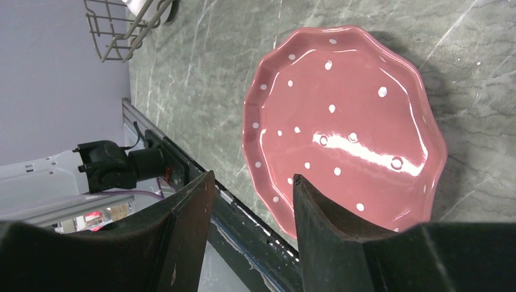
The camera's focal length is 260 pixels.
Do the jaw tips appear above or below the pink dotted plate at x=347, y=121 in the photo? Below
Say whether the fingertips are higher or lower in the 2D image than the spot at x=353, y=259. Higher
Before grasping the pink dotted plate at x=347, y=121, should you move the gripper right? Yes
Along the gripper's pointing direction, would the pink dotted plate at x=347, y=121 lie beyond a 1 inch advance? Yes
